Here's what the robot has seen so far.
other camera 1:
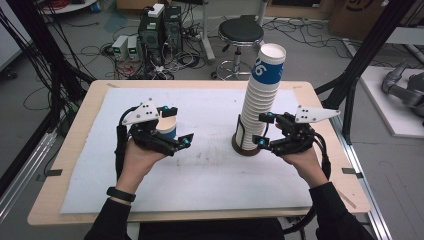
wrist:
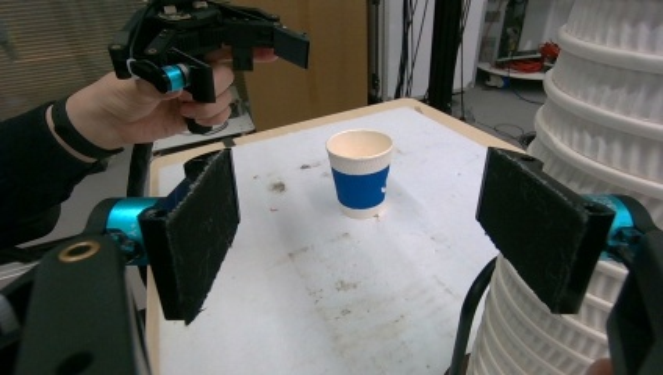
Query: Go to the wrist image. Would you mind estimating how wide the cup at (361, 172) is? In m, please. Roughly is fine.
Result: 0.07 m
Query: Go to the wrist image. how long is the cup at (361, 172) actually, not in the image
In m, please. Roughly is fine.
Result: 0.11 m
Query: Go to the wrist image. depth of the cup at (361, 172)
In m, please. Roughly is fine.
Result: 0.38 m
